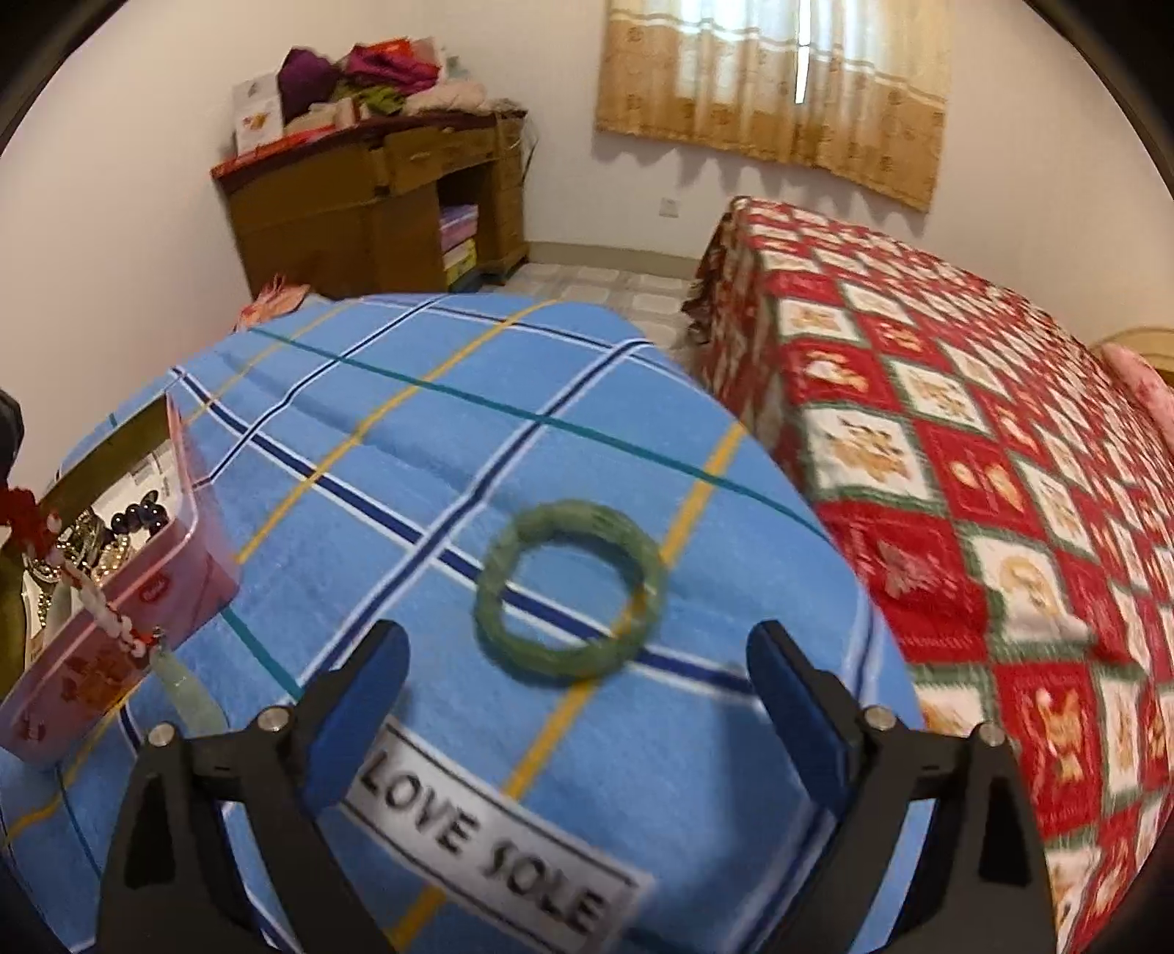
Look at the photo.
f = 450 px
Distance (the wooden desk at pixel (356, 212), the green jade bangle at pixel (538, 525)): 1.124m
